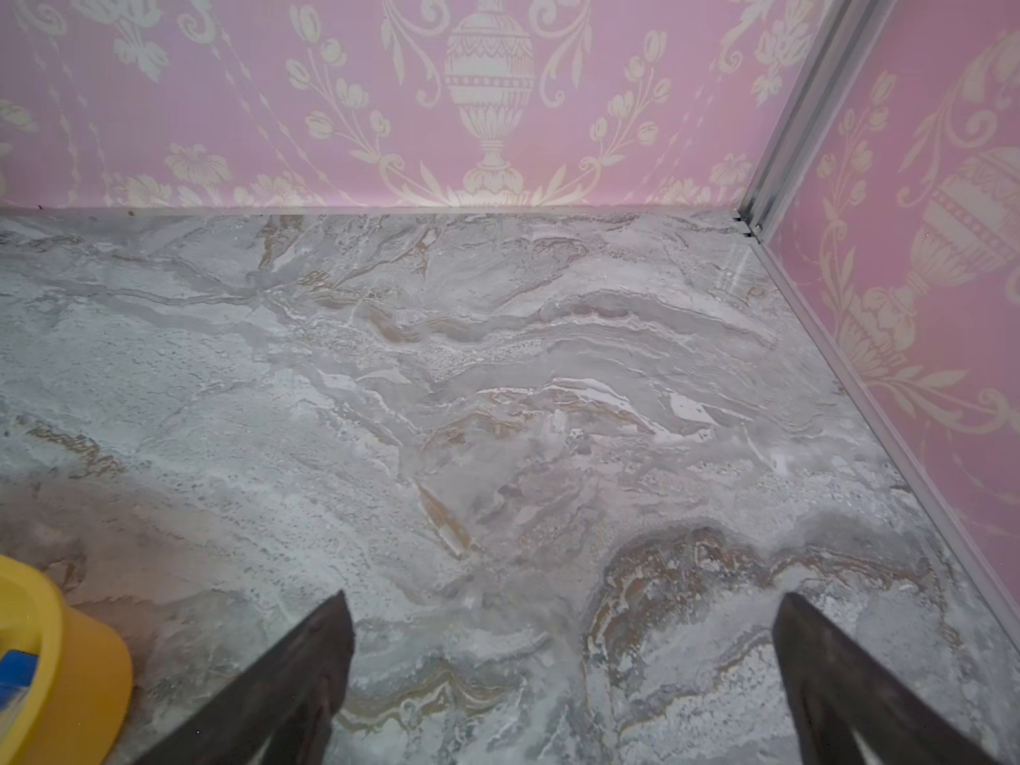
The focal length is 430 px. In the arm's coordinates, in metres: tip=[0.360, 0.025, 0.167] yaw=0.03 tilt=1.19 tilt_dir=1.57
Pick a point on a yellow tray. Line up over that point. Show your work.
Yellow tray: pixel (82, 667)
Spot straight below the gripper: (531, 706)
Offset right in the picture ≈ -0.178 m
Offset up in the picture ≈ 0.003 m
Picture right, in the arm's axes = (cos(yaw), sin(yaw)) = (cos(0.03), sin(0.03)) = (1.000, 0.030)
Picture up, in the arm's axes = (-sin(yaw), cos(yaw)) = (-0.030, 1.000)
Move = offset right × picture right + offset up × picture up = -0.178 × (1.000, 0.030) + 0.003 × (-0.030, 1.000) = (-0.178, -0.002) m
Goal = tip + move = (0.360, 0.025) + (-0.178, -0.002) = (0.182, 0.023) m
Distance to move = √((-0.178)² + (-0.002)²) = 0.178 m
Lined up before moving (within 0.02 m)? 0.178 ≥ 0.02, so no
